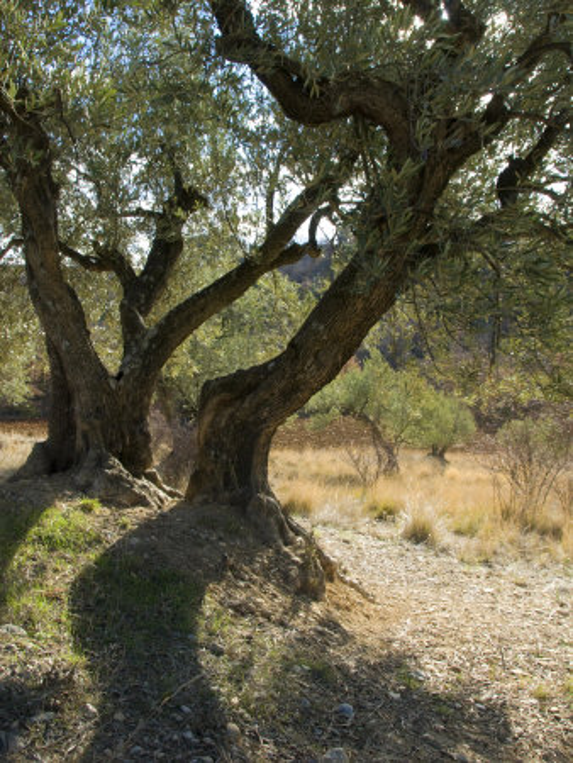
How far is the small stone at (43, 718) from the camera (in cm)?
288.1
